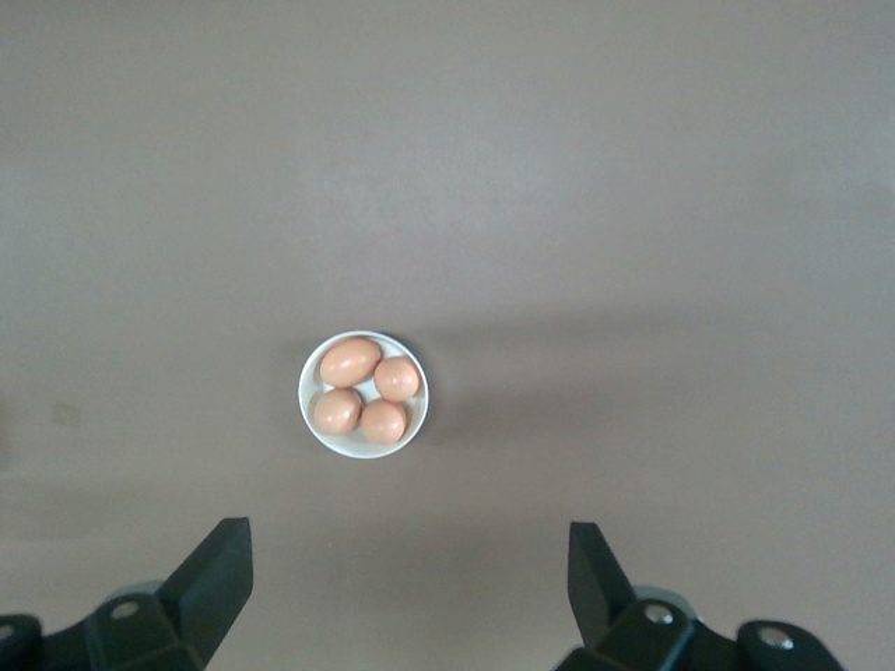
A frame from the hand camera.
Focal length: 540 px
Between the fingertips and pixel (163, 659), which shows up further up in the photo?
In the photo, the fingertips appear further up.

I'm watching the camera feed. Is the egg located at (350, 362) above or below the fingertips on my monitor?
In the camera image, the egg located at (350, 362) is above the fingertips.

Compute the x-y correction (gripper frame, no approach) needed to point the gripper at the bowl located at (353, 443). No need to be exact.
Aligning the claw with the bowl located at (353, 443) in the gripper's own frame takes 0.08 m left and 0.08 m down.

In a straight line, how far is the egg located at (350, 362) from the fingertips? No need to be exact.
The gap between the jaw tips and the egg located at (350, 362) is about 0.34 m.

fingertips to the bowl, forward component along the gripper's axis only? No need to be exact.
Projected onto the approach axis, the distance from the fingertips to the bowl comes to 0.34 m.

